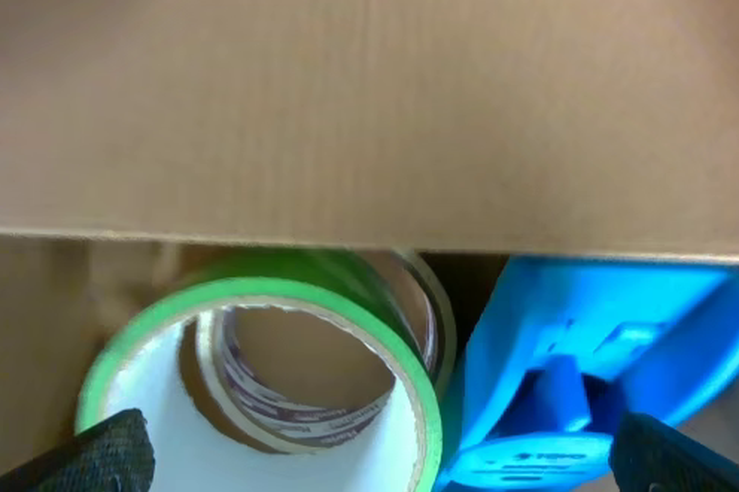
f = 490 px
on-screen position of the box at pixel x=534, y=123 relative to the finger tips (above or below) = above
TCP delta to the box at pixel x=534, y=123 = right: 2.8 centimeters / up: 5.7 centimeters / forward: 2.1 centimeters
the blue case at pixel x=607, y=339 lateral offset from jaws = right: 5.1 centimeters
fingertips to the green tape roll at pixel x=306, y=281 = left: 1.8 centimeters / up: 2.0 centimeters / forward: 2.6 centimeters
